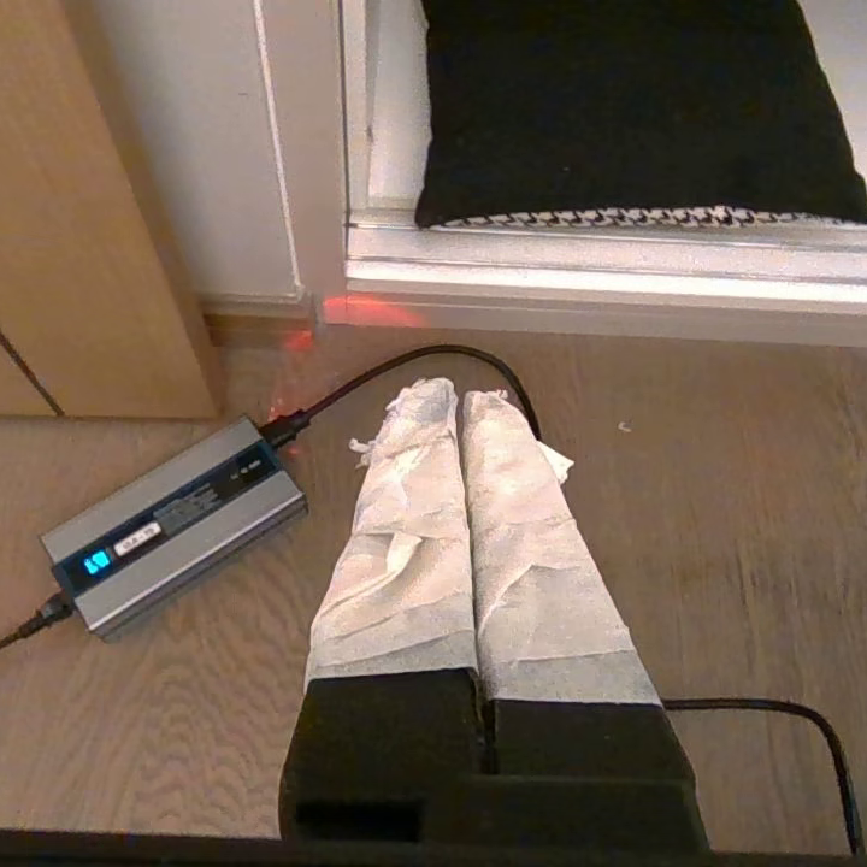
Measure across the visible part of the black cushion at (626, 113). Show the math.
Actual span ≈ 40.6 cm
Endpoints: (431, 113), (838, 113)
Span in the image = 838 − 431 = 407 px
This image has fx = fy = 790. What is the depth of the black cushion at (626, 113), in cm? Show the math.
Distance = focal length × actual span ÷ span in the image = 790 × 40.6 ÷ 407 = 78.8 cm
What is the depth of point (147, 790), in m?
0.661
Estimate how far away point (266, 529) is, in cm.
73.0
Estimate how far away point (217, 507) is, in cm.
71.5
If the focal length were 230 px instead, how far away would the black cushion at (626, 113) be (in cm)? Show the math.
Distance = focal length × actual span ÷ span in the image = 230 × 40.6 ÷ 407 = 22.9 cm
